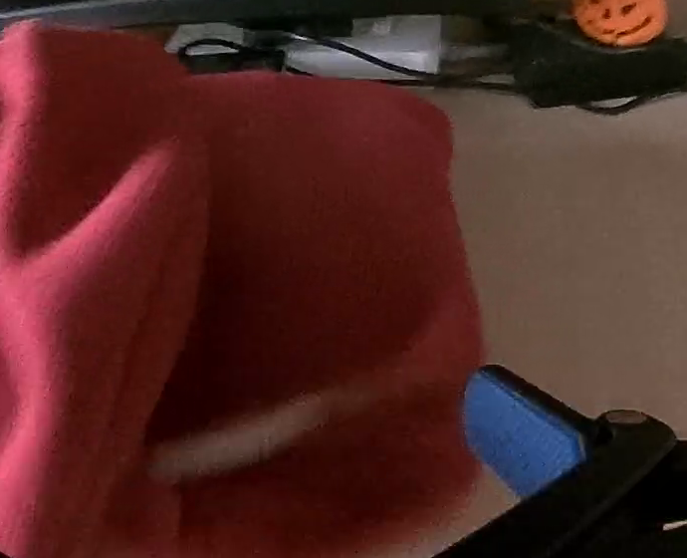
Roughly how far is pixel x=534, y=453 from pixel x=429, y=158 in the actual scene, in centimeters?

18.9 centimeters

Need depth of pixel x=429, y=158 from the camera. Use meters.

0.287 meters

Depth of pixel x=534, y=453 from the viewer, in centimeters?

11.3 centimeters

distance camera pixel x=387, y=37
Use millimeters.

446 millimeters

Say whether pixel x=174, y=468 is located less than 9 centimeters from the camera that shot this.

no

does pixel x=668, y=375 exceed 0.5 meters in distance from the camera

no

